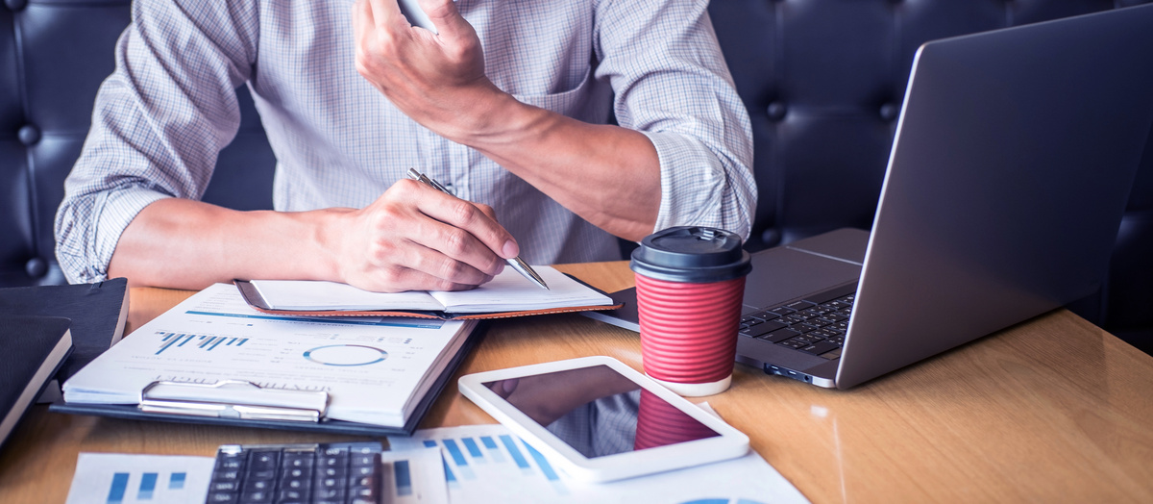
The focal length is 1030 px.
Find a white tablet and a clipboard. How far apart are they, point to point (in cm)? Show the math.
White tablet: pixel (601, 418), depth ≈ 64.3 cm
Clipboard: pixel (266, 410), depth ≈ 63.2 cm
Gap in the image plane ≈ 20.6 cm
Depth gap = 64.3 - 63.2 = 1.1 cm
Distance = √(gap in the image plane² + depth gap²) = √(20.6² + 1.1²) = 20.6 cm
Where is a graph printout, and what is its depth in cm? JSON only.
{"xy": [278, 357], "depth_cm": 71.1}
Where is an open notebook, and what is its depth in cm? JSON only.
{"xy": [429, 305], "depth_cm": 81.5}
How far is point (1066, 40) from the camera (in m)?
0.69
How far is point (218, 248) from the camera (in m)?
0.95
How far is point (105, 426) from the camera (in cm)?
65.4
